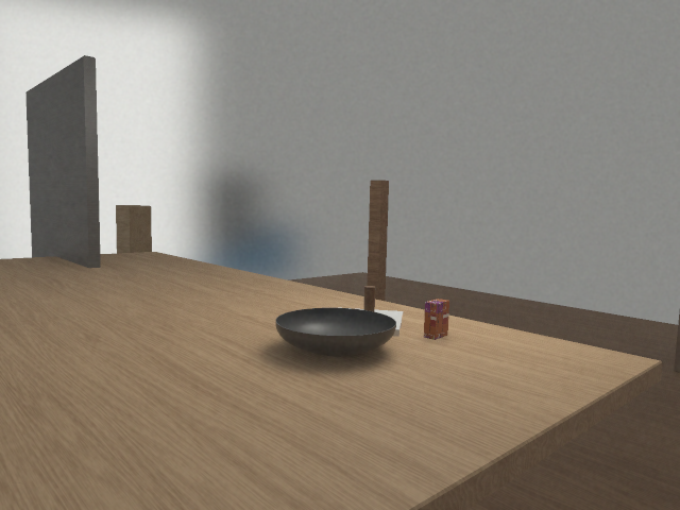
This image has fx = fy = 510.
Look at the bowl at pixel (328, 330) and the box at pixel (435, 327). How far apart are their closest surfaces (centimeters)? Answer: 7 cm
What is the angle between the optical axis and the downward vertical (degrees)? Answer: 84 deg
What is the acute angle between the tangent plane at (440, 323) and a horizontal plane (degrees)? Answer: 90 deg
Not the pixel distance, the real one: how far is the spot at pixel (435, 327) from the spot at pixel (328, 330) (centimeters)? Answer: 17 cm
